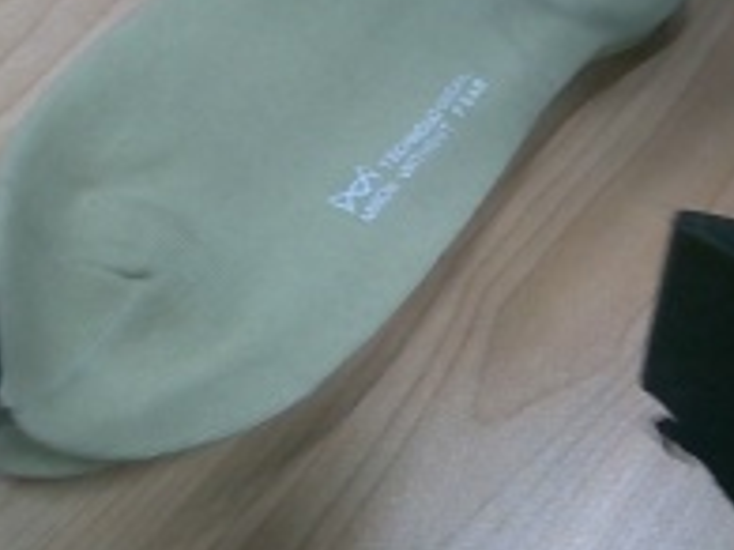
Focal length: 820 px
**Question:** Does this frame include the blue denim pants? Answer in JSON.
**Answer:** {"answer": false}

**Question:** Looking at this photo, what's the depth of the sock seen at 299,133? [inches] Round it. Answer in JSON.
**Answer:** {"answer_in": 7}

